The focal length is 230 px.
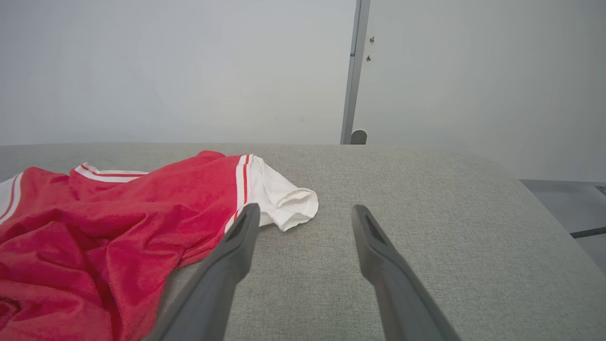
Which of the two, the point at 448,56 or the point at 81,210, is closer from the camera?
the point at 81,210

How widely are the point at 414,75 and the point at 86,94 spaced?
769mm

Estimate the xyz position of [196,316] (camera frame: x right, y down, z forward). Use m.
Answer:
(-0.028, 0.038, 0.060)

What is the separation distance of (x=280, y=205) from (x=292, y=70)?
1.156 ft

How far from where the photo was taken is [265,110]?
1.813 feet

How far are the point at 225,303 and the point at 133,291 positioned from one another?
0.152 metres

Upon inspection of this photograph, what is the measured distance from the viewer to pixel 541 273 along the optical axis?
0.217 meters

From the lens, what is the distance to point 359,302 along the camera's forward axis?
7.61 inches

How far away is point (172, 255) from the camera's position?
194mm

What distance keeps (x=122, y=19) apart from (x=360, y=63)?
491mm

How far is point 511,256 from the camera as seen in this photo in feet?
0.752

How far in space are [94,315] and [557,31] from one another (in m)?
0.869

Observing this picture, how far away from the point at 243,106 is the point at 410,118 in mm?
434

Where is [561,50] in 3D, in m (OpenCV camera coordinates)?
(0.590, -0.272, 0.503)

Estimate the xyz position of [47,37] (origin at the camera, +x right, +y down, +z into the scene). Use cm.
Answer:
(-51.9, -27.0, 44.7)

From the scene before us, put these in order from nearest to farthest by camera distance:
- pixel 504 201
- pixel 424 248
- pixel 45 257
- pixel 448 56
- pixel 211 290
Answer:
1. pixel 211 290
2. pixel 45 257
3. pixel 424 248
4. pixel 504 201
5. pixel 448 56

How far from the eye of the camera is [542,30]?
0.482 metres

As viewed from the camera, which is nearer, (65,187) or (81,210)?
(81,210)

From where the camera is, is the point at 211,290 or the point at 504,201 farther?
the point at 504,201

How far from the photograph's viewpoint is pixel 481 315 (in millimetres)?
186

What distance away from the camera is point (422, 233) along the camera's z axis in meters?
0.247

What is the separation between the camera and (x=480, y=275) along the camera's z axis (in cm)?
21.3

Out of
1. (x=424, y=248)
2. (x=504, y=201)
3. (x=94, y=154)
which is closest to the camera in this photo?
(x=424, y=248)
